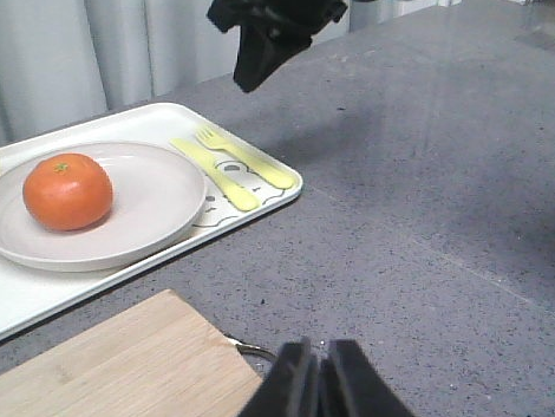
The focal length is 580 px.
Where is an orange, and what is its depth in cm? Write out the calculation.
Location: (66, 188)
Edge pixels: (52, 157), (82, 227)
Size in the image = sqrt((82 - 52)^2 + (227 - 157)^2) = 76 px
Actual size: about 6.4 cm
Depth = focal length * actual size / size in the image = 580 * 6.4 / 76 = 48.8 cm
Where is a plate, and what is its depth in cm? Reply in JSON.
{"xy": [158, 184], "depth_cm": 59.0}
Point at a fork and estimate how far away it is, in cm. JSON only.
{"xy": [206, 135], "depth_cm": 66.9}
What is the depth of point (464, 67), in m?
0.890
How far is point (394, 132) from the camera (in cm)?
71.1
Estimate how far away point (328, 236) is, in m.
0.533
